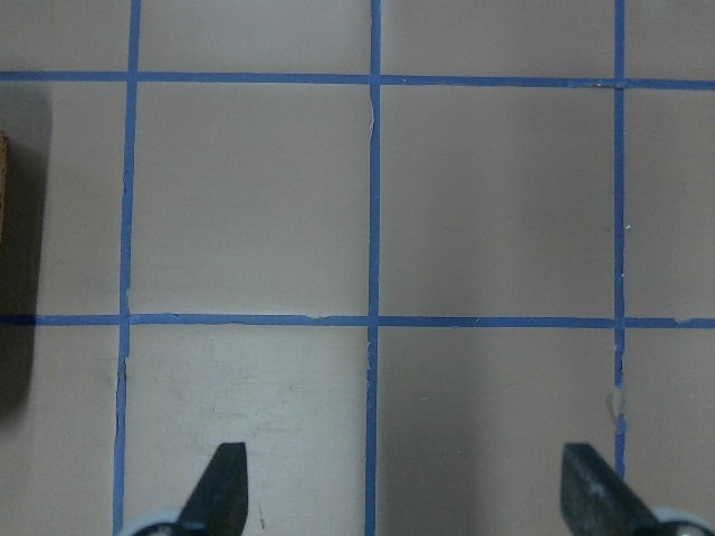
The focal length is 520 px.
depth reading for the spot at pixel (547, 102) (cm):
49.9
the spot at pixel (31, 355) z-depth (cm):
49.5
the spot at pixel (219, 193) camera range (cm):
49.6
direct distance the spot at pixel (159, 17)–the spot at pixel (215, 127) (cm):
11.5
